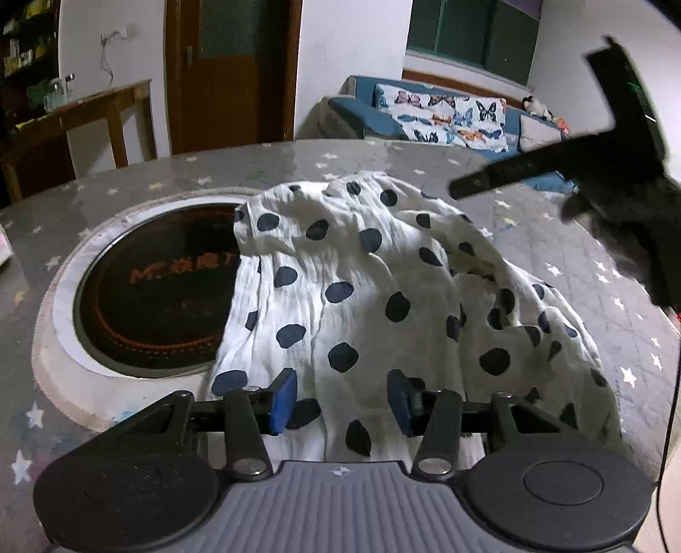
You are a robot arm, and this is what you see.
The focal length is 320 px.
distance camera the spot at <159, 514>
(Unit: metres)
0.041 metres
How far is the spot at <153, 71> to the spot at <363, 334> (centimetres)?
222.5 centimetres
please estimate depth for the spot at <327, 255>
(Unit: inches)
9.4 inches
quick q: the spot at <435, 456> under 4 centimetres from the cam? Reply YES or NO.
NO
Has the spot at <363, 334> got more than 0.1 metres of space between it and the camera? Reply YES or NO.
YES
